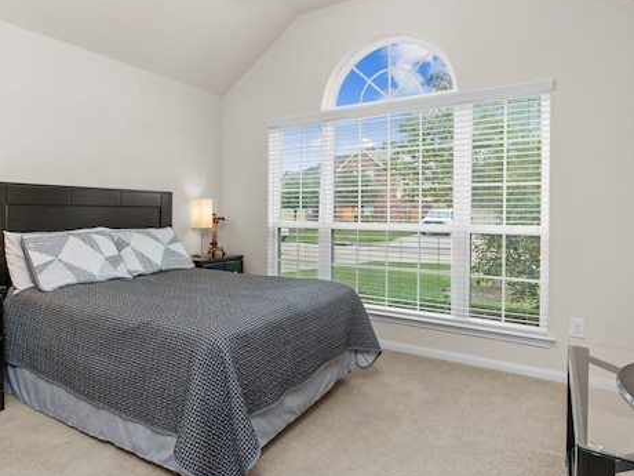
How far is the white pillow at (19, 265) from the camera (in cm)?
277.1
